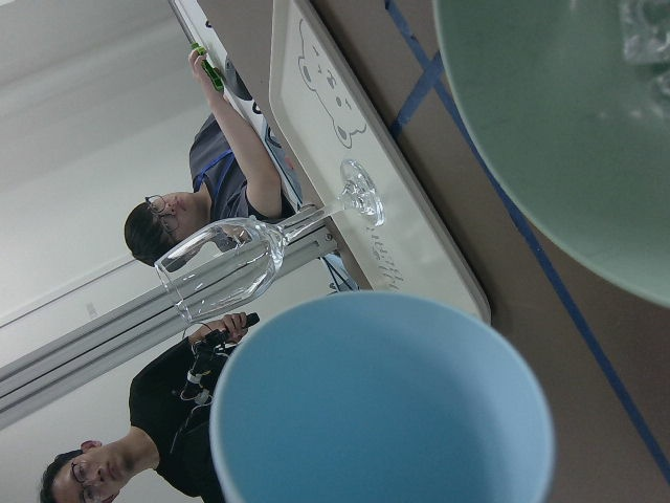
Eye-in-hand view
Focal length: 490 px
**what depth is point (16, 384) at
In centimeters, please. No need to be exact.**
55 cm.

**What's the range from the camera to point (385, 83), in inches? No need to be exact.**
It's 13 in away.

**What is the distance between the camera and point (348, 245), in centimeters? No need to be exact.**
That's 56 cm.

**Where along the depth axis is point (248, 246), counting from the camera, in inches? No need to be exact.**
The camera is 16 in from point (248, 246).

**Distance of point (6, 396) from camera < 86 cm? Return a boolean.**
True

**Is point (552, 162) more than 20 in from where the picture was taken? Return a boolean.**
False

